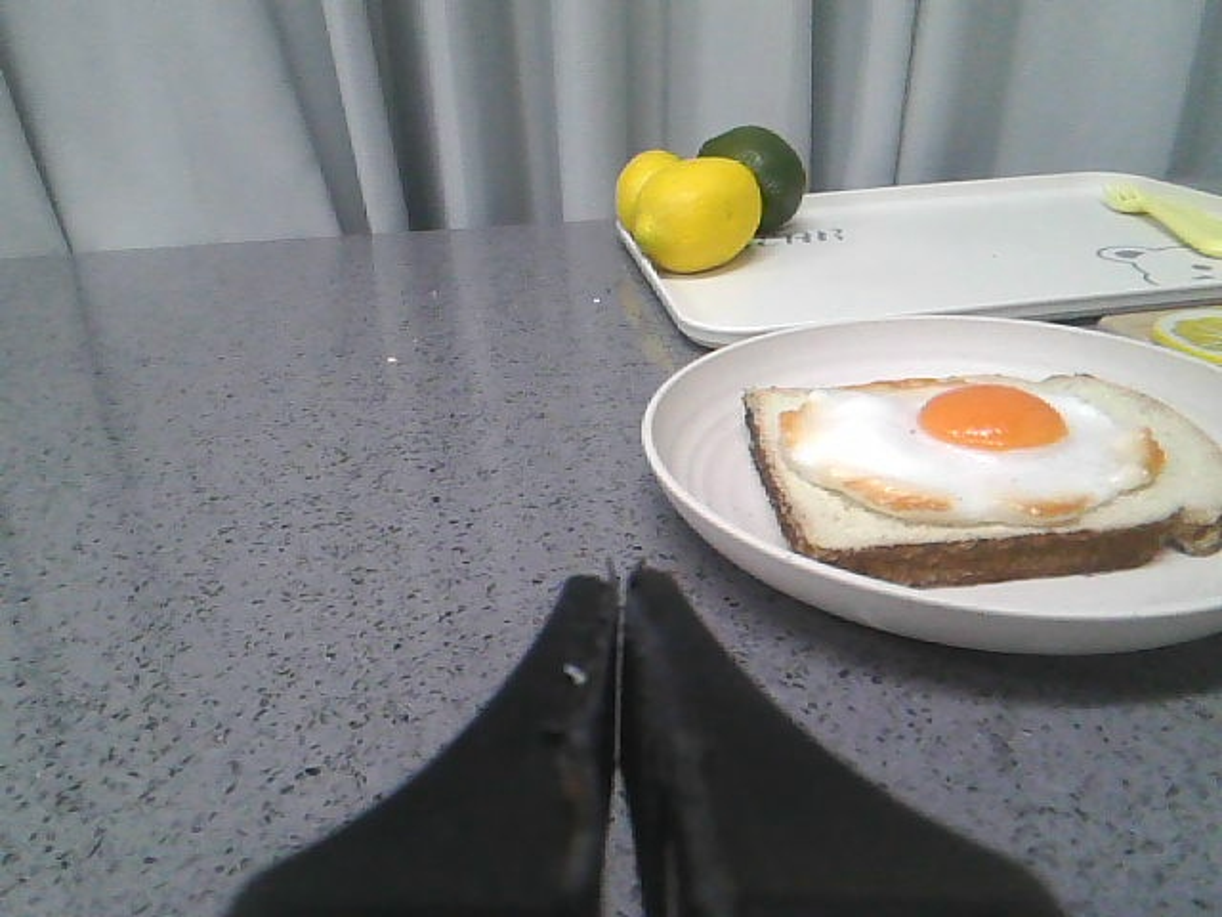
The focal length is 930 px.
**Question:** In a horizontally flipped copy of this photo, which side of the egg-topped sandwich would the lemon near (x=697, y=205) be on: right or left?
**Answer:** right

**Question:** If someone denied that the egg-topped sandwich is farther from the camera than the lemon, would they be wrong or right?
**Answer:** right

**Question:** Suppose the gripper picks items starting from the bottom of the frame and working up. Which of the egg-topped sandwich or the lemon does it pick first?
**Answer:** the egg-topped sandwich

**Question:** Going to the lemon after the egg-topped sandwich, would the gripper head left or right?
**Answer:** left

